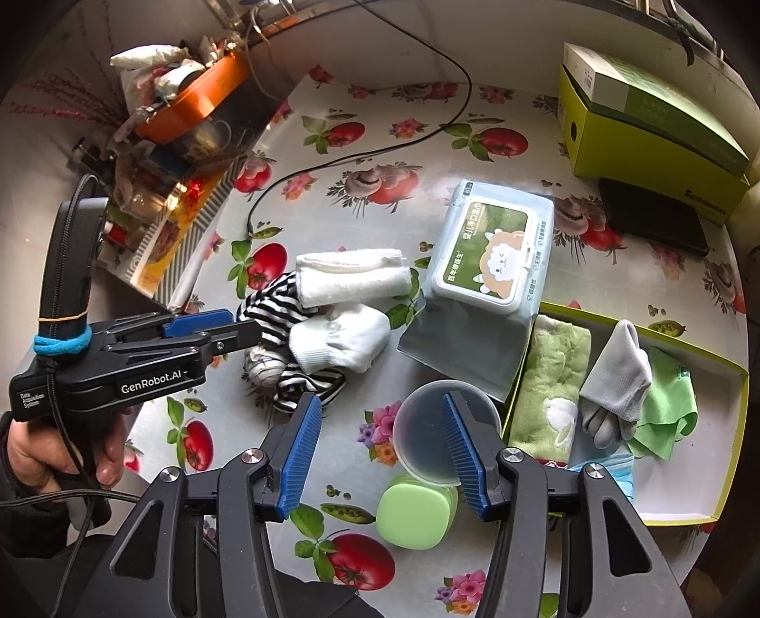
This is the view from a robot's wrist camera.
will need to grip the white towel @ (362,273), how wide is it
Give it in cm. Around 4.6 centimetres.
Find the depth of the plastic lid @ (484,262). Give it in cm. Around 19.1 centimetres.
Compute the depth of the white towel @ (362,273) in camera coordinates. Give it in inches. Around 10.2 inches.
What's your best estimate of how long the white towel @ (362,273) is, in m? Around 0.103 metres.
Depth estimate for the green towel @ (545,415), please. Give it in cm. Around 17.2 centimetres.
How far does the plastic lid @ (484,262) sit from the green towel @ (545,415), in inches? Around 4.5 inches.
